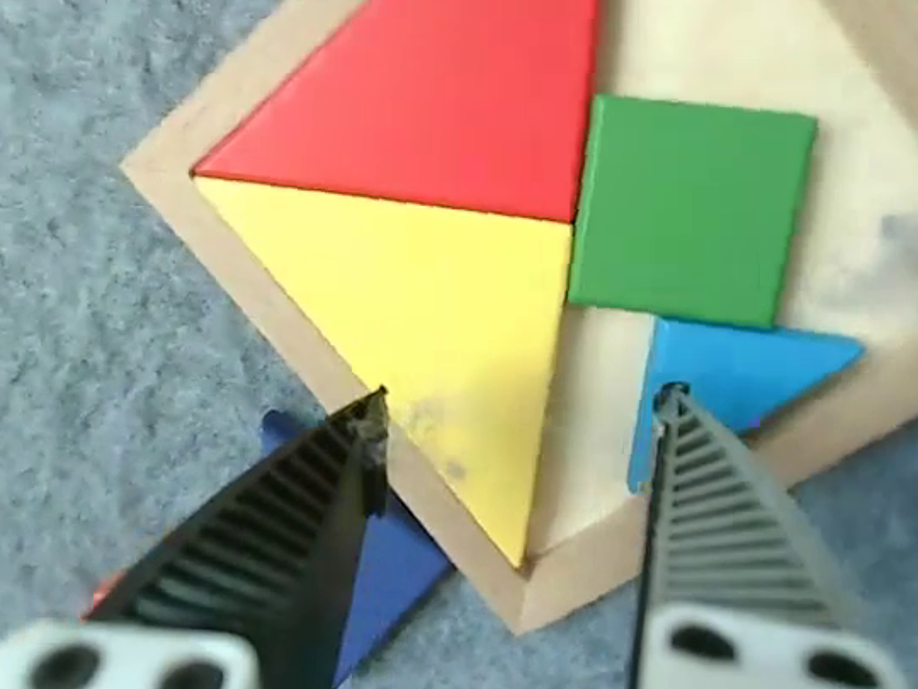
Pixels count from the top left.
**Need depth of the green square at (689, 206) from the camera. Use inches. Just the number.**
5.1

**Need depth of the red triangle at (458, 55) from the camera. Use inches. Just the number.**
5.1

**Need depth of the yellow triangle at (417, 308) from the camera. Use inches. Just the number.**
5.6

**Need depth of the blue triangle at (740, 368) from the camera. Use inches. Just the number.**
5.3

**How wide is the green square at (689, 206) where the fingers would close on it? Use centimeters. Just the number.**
3.6

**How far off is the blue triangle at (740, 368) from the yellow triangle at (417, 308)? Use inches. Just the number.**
2.3

